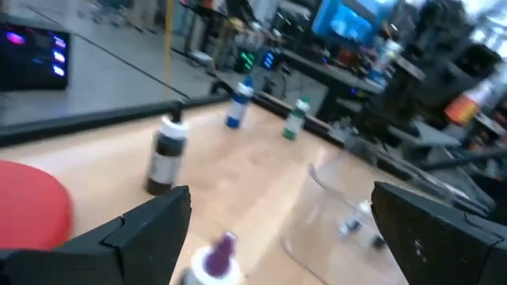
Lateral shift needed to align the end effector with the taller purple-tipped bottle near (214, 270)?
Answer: It comes to 3.4 cm to the left.
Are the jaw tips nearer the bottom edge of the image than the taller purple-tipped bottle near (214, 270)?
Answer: No.
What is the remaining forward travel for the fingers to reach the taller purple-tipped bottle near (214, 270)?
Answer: About 1.8 cm along the axis.
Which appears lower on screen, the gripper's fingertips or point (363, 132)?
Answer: The gripper's fingertips are lower in the image.
